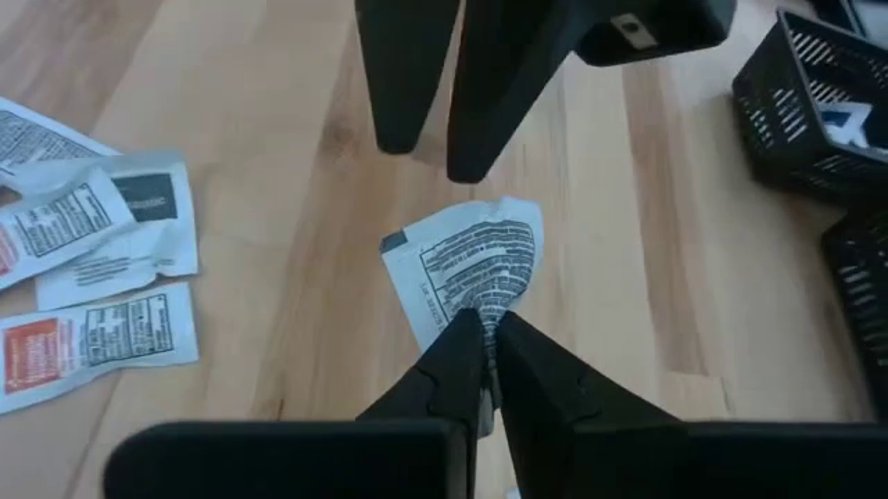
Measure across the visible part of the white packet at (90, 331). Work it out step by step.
Actual span ≈ 2.5 cm
Endpoints: (85, 305), (99, 375)
Span in pixels = √((99 - 85)² + (375 - 305)²) = 71 px
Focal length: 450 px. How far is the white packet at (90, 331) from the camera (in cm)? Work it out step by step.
Depth = focal length · actual span / span in pixels = 450 · 2.5 / 71 = 15.8 cm
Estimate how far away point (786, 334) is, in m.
0.246
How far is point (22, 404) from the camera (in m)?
0.139
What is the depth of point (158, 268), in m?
0.164
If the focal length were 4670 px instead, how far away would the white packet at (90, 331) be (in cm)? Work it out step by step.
Depth = focal length · actual span / span in pixels = 4670 · 2.5 / 71 = 164.4 cm
